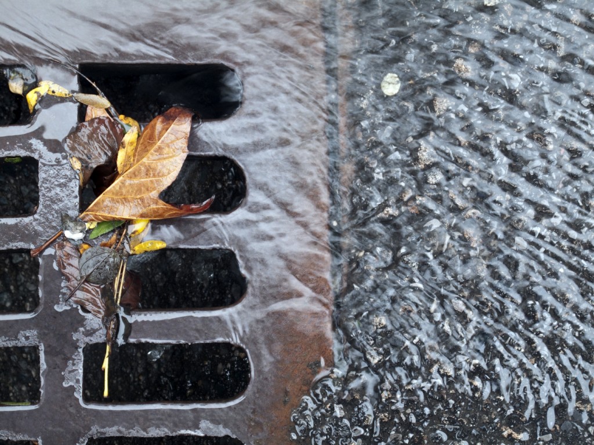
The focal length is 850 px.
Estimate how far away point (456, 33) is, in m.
0.518
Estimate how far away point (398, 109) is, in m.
0.520
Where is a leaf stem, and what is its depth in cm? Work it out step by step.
Position in the image: (106, 370)
Endpoints: (105, 396), (108, 343)
Apparent size = sqrt((108 - 105)^2 + (396 - 343)^2) = 53 px
True size: about 3.3 cm
Distance from the camera = focal length * true size / apparent size = 850 * 3.3 / 53 = 52.9 cm
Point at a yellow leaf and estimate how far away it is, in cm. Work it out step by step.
Position in the image: (127, 150)
Endpoints: (121, 174), (133, 126)
Apparent size = sqrt((133 - 121)^2 + (174 - 126)^2) = 49 px
True size: about 3.0 cm
Distance from the camera = focal length * true size / apparent size = 850 * 3.0 / 49 = 52.0 cm
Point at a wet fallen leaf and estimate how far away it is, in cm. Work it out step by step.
Position in the image: (149, 174)
Endpoints: (119, 218), (191, 113)
Apparent size = sqrt((191 - 119)^2 + (218 - 113)^2) = 127 px
True size: about 7.6 cm
Distance from the camera = focal length * true size / apparent size = 850 * 7.6 / 127 = 50.9 cm
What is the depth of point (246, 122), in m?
0.512
